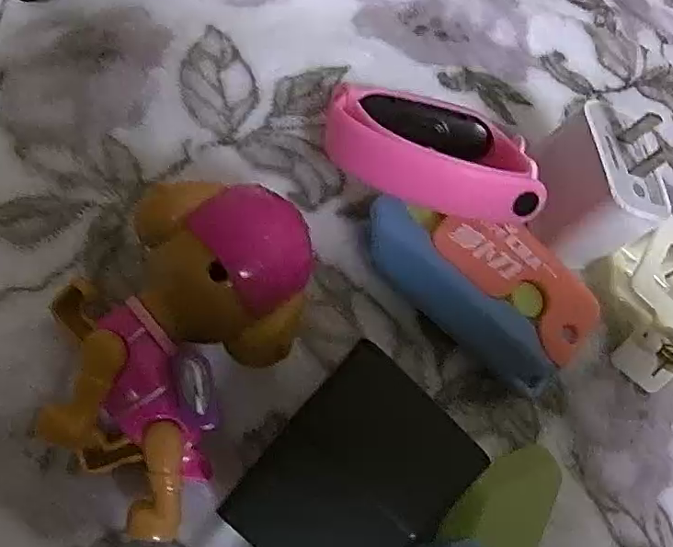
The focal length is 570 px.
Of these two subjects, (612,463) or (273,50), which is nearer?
(612,463)

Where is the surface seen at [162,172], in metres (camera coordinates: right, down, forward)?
(-0.050, -0.032, 0.161)

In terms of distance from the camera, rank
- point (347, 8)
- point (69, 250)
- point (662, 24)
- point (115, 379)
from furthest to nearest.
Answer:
point (662, 24) > point (347, 8) > point (69, 250) > point (115, 379)

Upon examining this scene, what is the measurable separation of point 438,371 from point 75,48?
0.162m

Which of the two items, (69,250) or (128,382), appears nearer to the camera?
(128,382)

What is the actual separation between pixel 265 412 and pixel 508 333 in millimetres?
67

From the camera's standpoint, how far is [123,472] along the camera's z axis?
0.127 m

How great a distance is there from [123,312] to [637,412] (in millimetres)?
160

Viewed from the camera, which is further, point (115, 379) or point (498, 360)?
point (498, 360)

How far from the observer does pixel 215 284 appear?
11.7 centimetres

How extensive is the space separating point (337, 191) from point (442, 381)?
64 mm

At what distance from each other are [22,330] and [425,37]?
0.174 meters

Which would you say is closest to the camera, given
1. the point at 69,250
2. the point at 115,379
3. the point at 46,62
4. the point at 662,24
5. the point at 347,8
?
the point at 115,379

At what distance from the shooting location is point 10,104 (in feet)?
0.525

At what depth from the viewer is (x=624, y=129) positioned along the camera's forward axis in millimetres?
157

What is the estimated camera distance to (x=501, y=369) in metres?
0.149

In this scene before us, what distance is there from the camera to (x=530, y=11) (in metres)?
0.214

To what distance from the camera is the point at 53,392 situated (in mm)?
130

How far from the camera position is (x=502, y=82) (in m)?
0.208

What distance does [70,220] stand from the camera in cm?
14.9

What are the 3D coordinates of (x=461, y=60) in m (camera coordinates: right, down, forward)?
(0.047, -0.086, 0.208)

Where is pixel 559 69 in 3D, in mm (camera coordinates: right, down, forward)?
(93, -94, 222)

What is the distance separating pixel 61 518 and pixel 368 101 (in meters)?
0.144
